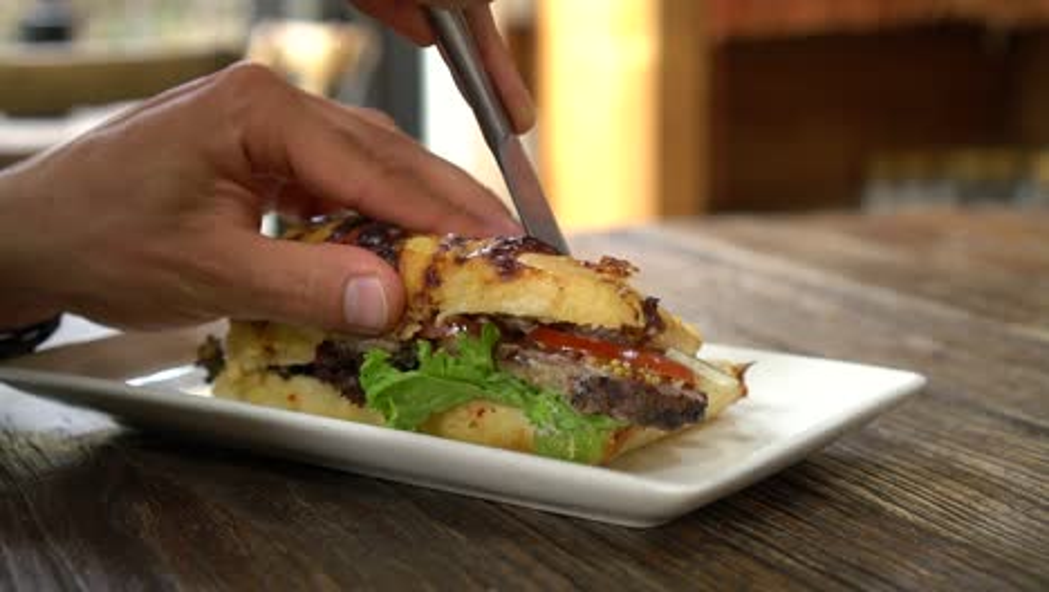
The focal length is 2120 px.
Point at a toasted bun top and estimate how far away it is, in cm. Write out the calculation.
Pixel: (505, 281)
Edge pixels: (285, 236), (698, 335)
Size in pixels = √((698 − 285)² + (335 − 236)²) = 425 px
Actual size ≈ 13.5 cm
Distance from the camera = focal length × actual size / size in pixels = 2120 × 13.5 / 425 = 67.3 cm
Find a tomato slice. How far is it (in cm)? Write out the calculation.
Pixel: (613, 353)
Edge pixels: (530, 333), (693, 375)
Size in pixels = √((693 − 530)² + (375 − 333)²) = 168 px
Actual size ≈ 5.3 cm
Distance from the camera = focal length × actual size / size in pixels = 2120 × 5.3 / 168 = 66.9 cm
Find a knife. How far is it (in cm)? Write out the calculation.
Pixel: (496, 126)
Edge pixels: (440, 10), (565, 254)
Size in pixels = √((565 − 440)² + (254 − 10)²) = 274 px
Actual size ≈ 9.7 cm
Distance from the camera = focal length × actual size / size in pixels = 2120 × 9.7 / 274 = 75.1 cm
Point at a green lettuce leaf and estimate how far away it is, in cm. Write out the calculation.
Pixel: (478, 384)
Edge pixels: (364, 364), (615, 429)
Size in pixels = √((615 − 364)² + (429 − 364)²) = 259 px
Actual size ≈ 8.3 cm
Distance from the camera = focal length × actual size / size in pixels = 2120 × 8.3 / 259 = 67.9 cm
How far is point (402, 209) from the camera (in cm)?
73.2
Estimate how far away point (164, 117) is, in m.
0.709
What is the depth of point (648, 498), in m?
0.600
